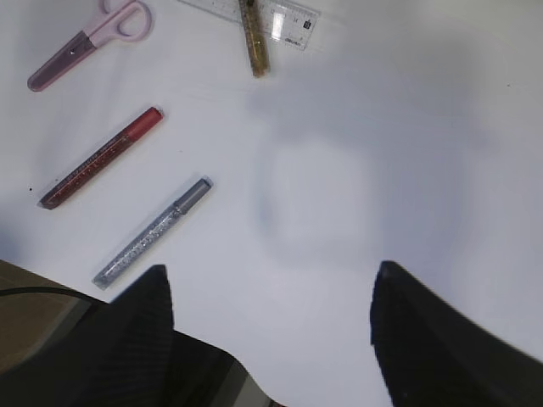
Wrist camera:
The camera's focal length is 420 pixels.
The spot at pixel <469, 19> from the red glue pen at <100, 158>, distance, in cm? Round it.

Estimated: 31 cm.

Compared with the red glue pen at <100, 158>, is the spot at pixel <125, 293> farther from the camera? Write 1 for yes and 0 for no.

0

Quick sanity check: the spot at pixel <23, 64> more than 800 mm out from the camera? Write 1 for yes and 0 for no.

0

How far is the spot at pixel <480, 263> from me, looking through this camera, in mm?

It's 325 mm away.

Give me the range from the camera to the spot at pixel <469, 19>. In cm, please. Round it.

32 cm.

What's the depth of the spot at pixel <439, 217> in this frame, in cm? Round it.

33 cm or so.

